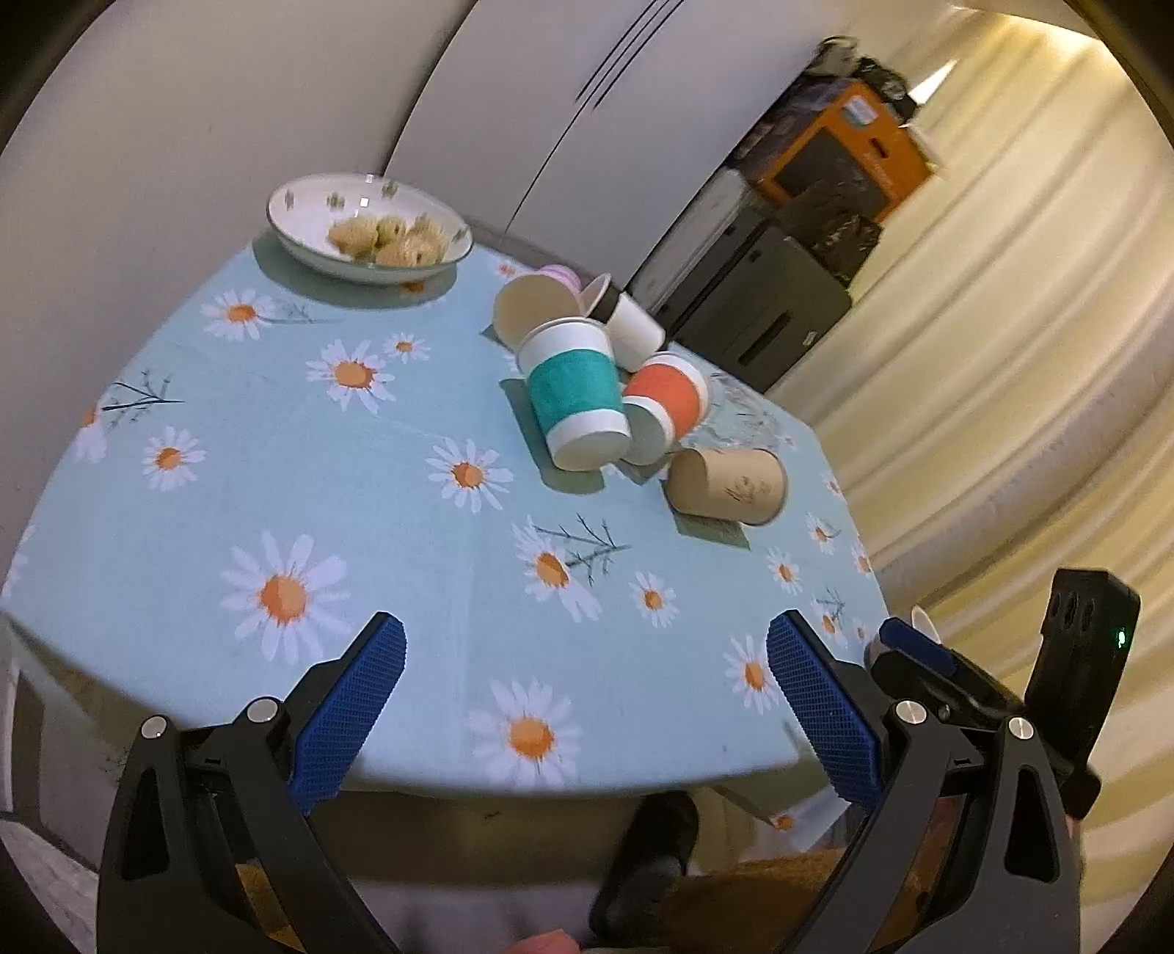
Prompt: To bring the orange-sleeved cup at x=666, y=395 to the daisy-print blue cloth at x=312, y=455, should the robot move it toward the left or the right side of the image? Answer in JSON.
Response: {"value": "left"}

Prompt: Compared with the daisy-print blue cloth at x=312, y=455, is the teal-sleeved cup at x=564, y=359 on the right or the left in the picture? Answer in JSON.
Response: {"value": "right"}

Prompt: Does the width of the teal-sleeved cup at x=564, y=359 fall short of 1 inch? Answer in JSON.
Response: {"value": false}

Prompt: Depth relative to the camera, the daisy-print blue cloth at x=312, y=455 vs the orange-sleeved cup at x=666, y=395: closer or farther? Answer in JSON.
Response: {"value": "closer"}

